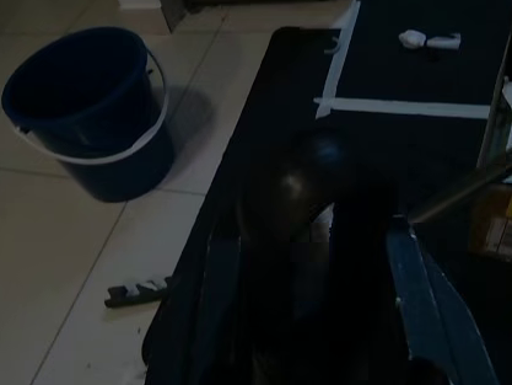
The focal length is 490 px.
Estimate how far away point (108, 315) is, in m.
0.779
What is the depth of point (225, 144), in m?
0.971
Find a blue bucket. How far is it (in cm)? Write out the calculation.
Pixel: (80, 94)
Endpoints: (48, 46), (155, 185)
Span in the image = √((155 - 48)² + (185 - 46)²) = 175 px
Physical span ≈ 32.6 cm
Distance = focal length × physical span / span in the image = 490 × 32.6 / 175 = 91.3 cm
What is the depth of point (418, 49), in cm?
102.5
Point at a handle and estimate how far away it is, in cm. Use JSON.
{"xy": [150, 133], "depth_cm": 85.3}
